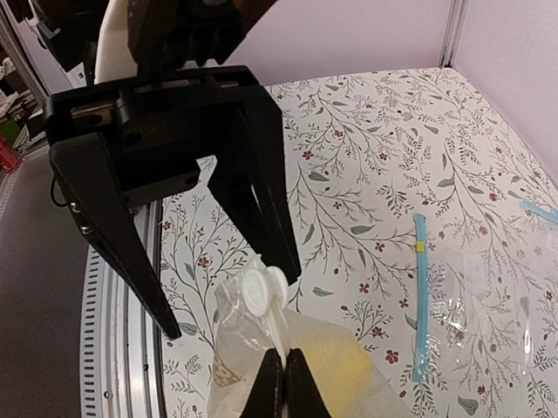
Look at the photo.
(1) The point at (37, 340) or the point at (281, 358), farther from camera?
Solution: The point at (37, 340) is deeper.
(2) Less than 0.06 m between the lens and the point at (224, 87)? Return a boolean.
Solution: false
(3) I need to know which is nearer the camera, the point at (171, 184) or the point at (166, 332).
Solution: The point at (166, 332), it seems.
(4) The point at (294, 31) vs the point at (336, 191): is the first one farther from the camera? Return a boolean.
Solution: true
(5) Please compute the straight-line distance between the point at (37, 340) and the point at (166, 332).
Solution: 0.457 m or so.
(6) Compute the norm of the vector from the point at (171, 184) to the point at (224, 87).
Solution: Around 0.057 m, point to point.
